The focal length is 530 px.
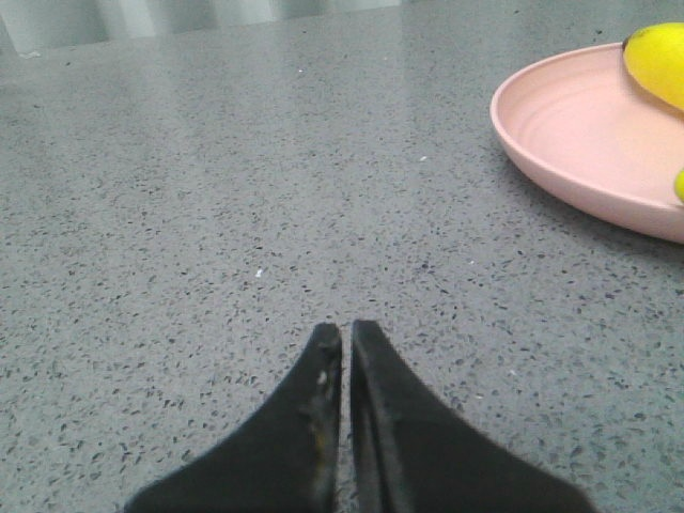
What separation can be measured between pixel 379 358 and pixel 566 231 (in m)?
0.157

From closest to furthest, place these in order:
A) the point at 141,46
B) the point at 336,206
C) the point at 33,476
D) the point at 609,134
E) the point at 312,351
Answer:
the point at 312,351 → the point at 33,476 → the point at 336,206 → the point at 609,134 → the point at 141,46

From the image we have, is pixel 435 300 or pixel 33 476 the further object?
pixel 435 300

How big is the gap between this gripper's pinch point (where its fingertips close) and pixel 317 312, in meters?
0.080

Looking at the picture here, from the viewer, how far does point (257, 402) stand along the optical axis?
6.49 inches

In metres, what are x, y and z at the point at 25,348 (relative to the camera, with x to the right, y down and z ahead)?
(-0.116, 0.042, 0.195)

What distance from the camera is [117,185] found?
0.982ft

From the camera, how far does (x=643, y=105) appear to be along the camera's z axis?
0.989ft

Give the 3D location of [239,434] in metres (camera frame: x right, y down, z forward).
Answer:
(-0.013, 0.026, 0.069)

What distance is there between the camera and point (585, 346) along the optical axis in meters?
0.170

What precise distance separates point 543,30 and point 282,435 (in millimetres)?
488

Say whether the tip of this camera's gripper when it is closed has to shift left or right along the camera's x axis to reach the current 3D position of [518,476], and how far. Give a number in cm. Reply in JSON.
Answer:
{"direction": "right", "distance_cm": 1.9}

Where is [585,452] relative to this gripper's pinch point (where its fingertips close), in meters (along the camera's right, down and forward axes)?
(0.065, 0.025, 0.025)

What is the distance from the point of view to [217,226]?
0.253 meters

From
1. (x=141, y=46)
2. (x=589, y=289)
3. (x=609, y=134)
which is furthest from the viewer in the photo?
(x=141, y=46)

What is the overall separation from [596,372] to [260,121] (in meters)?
0.269

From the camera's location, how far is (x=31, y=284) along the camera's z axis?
0.228 m

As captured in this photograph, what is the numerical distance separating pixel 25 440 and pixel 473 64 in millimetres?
377

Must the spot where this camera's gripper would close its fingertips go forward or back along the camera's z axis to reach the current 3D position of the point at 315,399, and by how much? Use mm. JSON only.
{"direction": "back", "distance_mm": 38}

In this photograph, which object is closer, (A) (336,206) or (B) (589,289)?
(B) (589,289)

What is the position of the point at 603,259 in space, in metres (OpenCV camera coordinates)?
(0.100, 0.009, 0.204)

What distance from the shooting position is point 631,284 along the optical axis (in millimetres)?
191

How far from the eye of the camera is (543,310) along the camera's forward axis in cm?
18.5

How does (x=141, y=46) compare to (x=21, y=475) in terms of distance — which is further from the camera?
(x=141, y=46)

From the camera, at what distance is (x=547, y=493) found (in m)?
0.053

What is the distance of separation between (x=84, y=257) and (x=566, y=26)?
44.0 centimetres

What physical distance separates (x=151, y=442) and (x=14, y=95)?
0.432m
